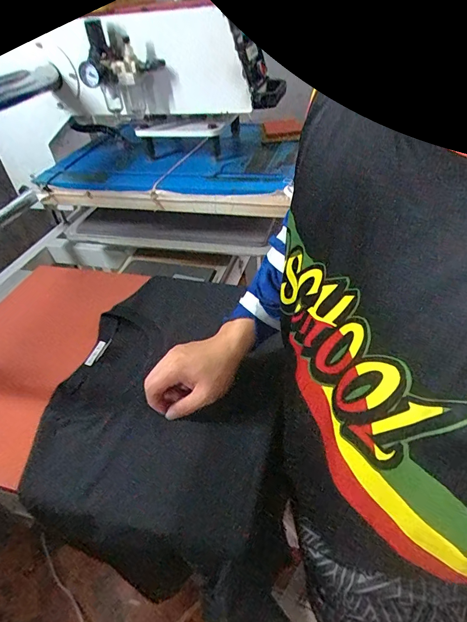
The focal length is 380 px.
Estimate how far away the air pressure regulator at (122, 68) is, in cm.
68.9
